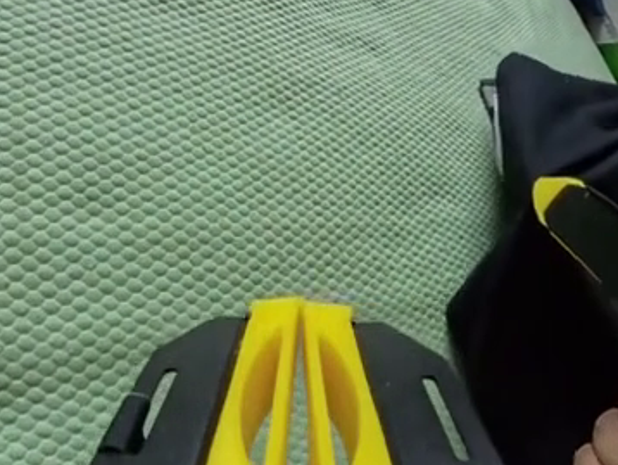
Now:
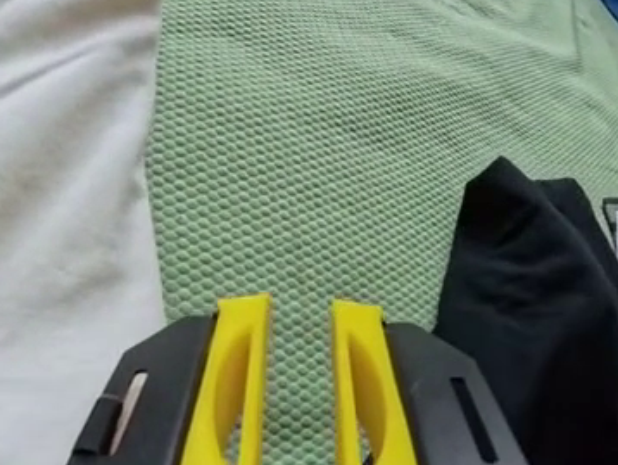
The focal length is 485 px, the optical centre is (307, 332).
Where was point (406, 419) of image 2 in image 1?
moved
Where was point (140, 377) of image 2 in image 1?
moved
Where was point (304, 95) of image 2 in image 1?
out of view
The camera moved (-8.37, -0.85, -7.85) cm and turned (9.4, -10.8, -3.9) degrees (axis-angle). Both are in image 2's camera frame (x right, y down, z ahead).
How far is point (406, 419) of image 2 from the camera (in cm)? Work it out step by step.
Match in image 1: it moved, so can't triangulate
Depth by eye: about 9.1 cm
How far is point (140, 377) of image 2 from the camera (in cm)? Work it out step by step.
Match in image 1: it moved, so can't triangulate
Depth by eye: about 9.7 cm
